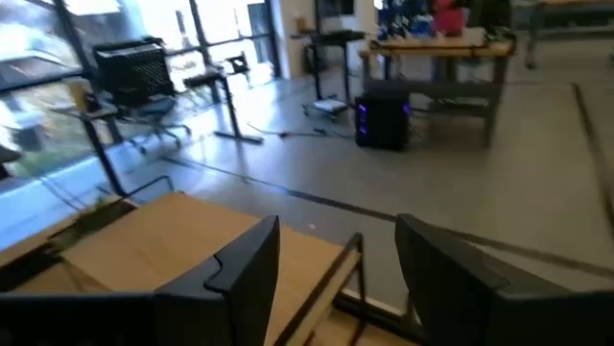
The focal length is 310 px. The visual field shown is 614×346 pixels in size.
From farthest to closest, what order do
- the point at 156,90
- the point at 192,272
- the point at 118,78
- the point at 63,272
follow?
the point at 156,90, the point at 118,78, the point at 63,272, the point at 192,272

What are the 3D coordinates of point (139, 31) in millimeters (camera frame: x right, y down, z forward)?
(-1958, -1603, 3467)

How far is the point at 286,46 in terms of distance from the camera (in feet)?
17.19

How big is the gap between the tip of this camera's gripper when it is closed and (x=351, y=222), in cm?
199.4

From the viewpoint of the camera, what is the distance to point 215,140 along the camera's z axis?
11.769 feet

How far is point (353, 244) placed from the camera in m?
0.40

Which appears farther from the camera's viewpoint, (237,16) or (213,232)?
(237,16)

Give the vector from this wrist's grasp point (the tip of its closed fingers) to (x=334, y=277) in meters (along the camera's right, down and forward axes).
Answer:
(0.015, 0.105, 0.262)

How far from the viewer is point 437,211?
2059mm

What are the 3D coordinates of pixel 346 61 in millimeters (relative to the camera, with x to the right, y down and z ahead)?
(380, -1276, 3518)

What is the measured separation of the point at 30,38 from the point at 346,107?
3137 millimetres

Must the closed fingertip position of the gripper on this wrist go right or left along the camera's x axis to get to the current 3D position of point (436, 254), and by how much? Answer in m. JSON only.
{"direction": "right", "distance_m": 0.020}

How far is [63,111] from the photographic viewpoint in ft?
7.40

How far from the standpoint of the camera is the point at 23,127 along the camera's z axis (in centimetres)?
279.8

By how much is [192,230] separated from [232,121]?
3.22 meters

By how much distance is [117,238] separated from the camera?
47.9 centimetres

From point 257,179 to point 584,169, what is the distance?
8.344ft

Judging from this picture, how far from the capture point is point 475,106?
10.597ft

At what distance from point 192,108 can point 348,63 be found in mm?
2188

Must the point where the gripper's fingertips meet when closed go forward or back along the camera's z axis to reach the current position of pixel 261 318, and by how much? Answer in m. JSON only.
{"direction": "back", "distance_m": 0.029}

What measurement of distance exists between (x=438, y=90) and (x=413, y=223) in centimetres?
308.6

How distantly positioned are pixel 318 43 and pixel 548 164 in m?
2.40

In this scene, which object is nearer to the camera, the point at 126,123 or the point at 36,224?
the point at 36,224

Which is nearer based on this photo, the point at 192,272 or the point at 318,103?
the point at 192,272

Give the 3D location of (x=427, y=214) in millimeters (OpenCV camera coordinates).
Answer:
(750, 269, 2040)

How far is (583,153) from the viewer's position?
98.59 inches

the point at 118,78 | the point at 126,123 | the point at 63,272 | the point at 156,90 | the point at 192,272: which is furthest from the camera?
the point at 126,123
